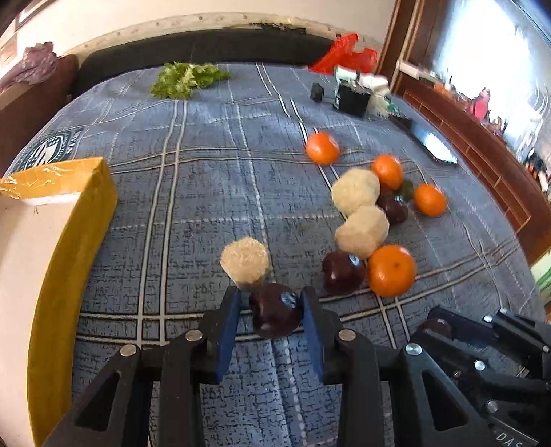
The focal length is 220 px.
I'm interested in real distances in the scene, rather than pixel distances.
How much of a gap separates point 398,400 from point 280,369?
69 millimetres

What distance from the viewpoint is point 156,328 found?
0.104 m

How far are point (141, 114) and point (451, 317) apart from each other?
407mm

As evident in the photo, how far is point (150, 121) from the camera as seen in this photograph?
0.787 ft

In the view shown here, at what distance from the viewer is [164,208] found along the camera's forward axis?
15.8 centimetres

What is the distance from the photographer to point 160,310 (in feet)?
0.365

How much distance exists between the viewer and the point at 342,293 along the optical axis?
0.416ft

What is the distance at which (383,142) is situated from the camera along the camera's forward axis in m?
0.270

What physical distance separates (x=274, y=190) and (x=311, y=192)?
0.033 meters

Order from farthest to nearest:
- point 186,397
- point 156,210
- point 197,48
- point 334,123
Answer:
point 197,48 > point 334,123 > point 156,210 > point 186,397

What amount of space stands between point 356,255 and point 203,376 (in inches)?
4.77

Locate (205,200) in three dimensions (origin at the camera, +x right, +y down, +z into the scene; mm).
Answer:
(-55, -18, 170)

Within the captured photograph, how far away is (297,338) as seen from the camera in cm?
11.4

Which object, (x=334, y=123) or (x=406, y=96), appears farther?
(x=406, y=96)

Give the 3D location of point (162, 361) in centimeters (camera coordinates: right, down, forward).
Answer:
(-4.2, 5.1, 6.3)

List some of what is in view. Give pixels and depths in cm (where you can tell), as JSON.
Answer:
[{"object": "red bag", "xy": [345, 59], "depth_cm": 84.4}, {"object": "pale peeled chunk", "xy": [245, 260], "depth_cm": 12.5}, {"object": "phone", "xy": [434, 144], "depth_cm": 31.7}, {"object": "black box", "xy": [350, 99], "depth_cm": 30.3}, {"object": "dark plum", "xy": [276, 311], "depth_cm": 10.4}, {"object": "yellow box", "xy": [50, 240]}]

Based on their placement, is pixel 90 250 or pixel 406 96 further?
pixel 406 96

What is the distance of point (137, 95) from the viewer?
0.309 m
